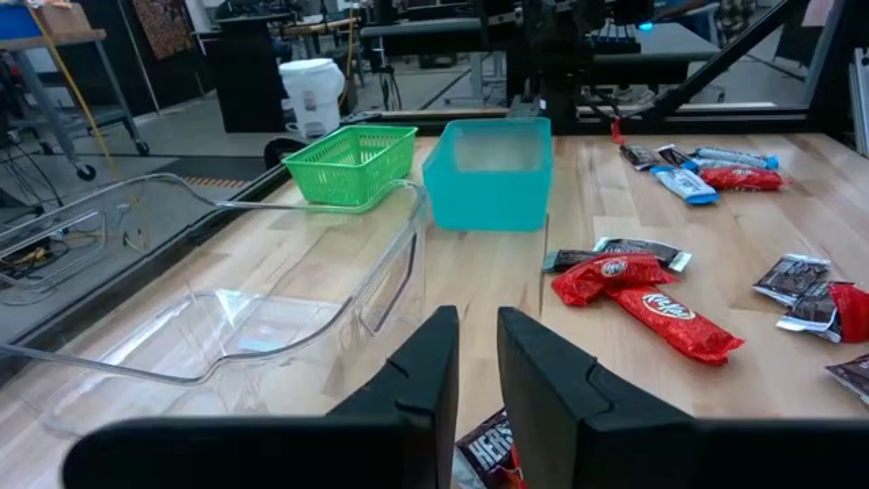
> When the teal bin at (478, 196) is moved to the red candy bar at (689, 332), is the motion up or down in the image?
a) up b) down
b
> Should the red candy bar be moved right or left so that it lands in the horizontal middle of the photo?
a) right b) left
b
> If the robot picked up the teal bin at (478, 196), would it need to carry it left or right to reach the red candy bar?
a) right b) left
a
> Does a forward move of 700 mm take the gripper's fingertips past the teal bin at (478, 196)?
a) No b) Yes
b
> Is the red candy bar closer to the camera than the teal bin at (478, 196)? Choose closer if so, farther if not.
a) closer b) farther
a
